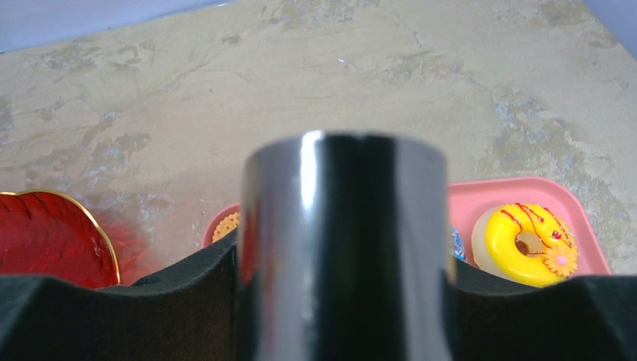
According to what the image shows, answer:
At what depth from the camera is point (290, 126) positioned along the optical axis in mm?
325

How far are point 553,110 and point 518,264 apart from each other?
0.17m

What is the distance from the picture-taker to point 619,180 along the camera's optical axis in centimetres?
27.6

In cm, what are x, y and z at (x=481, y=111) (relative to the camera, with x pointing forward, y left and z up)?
(31.6, -15.2, 7.2)

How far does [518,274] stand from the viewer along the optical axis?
0.732ft

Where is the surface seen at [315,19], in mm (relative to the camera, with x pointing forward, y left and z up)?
(388, 11, 199)

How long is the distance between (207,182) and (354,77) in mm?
184

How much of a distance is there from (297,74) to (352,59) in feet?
0.20

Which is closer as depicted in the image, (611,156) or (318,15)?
(611,156)

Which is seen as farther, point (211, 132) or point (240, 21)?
point (240, 21)

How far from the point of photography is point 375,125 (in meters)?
0.32

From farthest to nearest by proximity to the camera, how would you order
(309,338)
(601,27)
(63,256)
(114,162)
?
(601,27) > (114,162) > (63,256) > (309,338)

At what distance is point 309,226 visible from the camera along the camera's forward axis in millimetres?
84

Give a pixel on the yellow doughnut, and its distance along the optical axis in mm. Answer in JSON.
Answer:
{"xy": [526, 241], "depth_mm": 233}

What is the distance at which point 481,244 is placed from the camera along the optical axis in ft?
0.79

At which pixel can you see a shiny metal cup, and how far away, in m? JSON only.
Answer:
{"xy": [342, 218], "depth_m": 0.083}

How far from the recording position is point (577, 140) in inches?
11.61

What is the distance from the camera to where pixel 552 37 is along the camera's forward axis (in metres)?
0.35

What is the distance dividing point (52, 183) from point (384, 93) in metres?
0.34
